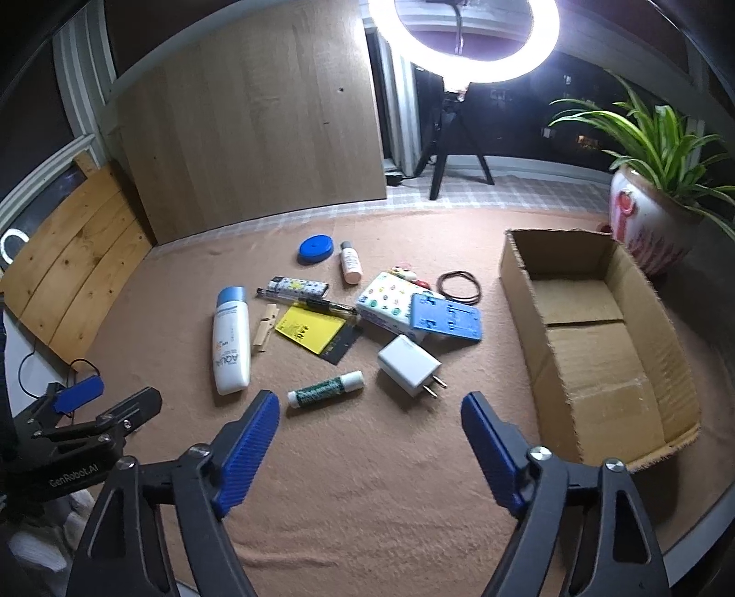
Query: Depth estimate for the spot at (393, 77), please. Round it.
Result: 14 inches
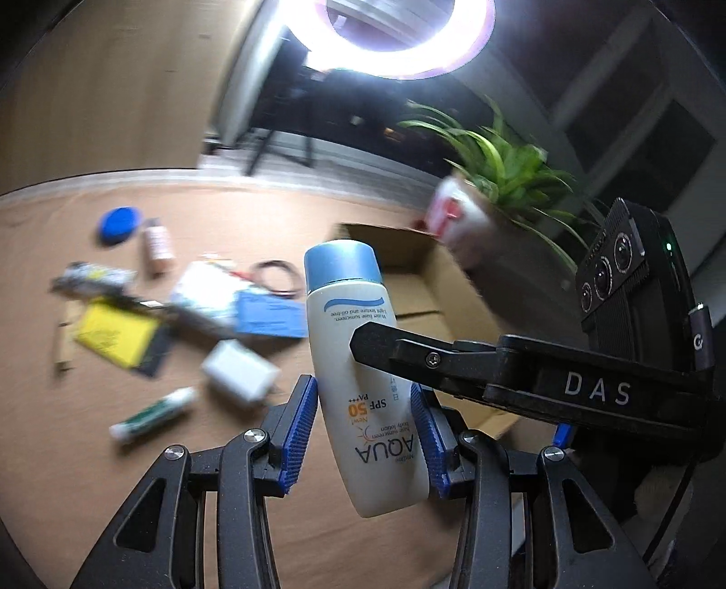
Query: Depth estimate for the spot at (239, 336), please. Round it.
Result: 8 inches
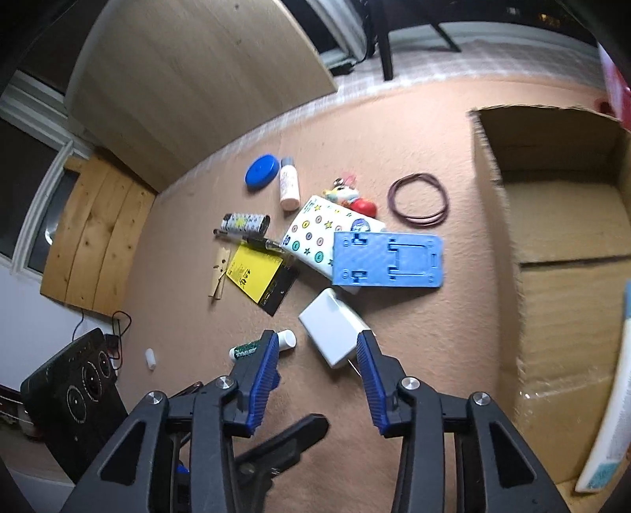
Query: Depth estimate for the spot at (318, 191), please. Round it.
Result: 9 inches
